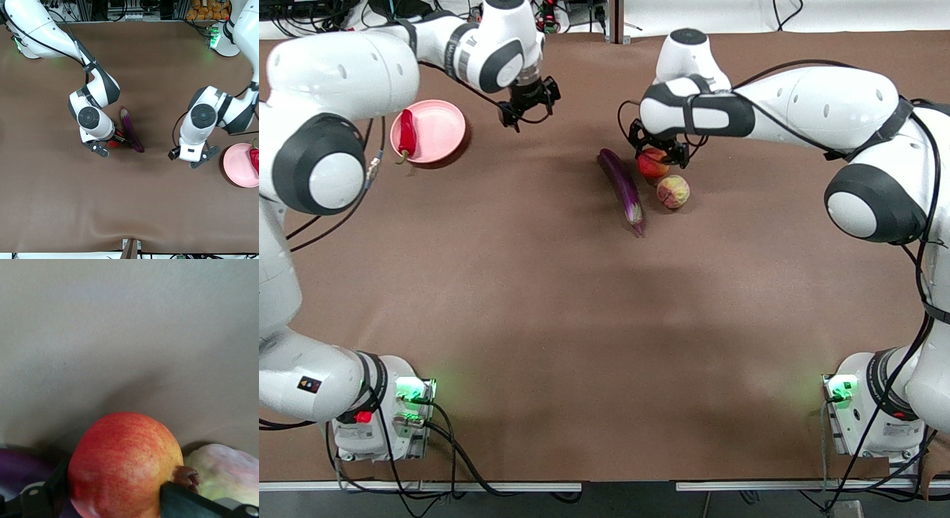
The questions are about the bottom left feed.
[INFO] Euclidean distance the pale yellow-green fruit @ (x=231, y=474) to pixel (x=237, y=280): 13.9 cm
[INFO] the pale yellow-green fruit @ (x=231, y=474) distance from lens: 14.5 cm
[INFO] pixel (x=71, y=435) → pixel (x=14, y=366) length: 7.7 cm
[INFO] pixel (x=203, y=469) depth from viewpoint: 15.8 cm
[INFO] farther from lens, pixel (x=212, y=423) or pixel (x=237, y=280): pixel (x=212, y=423)
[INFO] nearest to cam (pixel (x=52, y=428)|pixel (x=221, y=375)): pixel (x=221, y=375)
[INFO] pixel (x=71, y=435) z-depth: 19.4 cm
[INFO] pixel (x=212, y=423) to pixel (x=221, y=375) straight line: 4.4 cm
